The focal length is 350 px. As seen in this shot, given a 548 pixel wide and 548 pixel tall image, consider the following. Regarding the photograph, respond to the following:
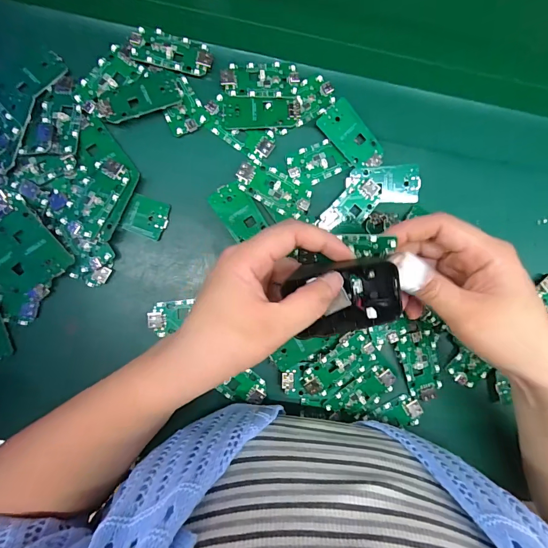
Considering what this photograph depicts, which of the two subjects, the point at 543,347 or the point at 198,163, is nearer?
the point at 543,347

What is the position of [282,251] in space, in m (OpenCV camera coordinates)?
(0.005, -0.013, 0.206)

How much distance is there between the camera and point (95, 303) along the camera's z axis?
0.295 m

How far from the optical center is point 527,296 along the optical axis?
201mm

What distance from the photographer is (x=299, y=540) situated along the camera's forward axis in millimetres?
171

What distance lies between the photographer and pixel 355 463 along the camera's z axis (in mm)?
221

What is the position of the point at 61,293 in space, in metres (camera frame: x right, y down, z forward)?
(-0.172, 0.016, 0.286)

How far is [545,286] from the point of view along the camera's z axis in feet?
1.034

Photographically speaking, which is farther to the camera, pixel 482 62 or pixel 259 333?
pixel 482 62

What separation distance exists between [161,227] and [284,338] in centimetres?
15.4

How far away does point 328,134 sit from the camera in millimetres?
295

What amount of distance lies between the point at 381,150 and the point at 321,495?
10.31 inches

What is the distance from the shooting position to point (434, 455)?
23.4 cm

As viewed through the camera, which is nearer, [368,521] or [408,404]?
[368,521]

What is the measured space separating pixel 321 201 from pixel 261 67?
0.123 metres

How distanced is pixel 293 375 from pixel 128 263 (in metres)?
0.164

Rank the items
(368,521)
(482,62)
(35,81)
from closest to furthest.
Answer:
(368,521) → (35,81) → (482,62)

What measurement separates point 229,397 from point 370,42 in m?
0.383

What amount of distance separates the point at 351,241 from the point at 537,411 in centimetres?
16.5

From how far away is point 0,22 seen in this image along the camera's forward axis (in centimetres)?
27.7

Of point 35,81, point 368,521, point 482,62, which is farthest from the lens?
point 482,62

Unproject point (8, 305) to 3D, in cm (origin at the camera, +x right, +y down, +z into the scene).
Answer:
(-21.2, 2.5, 28.2)

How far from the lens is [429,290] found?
21.6 cm
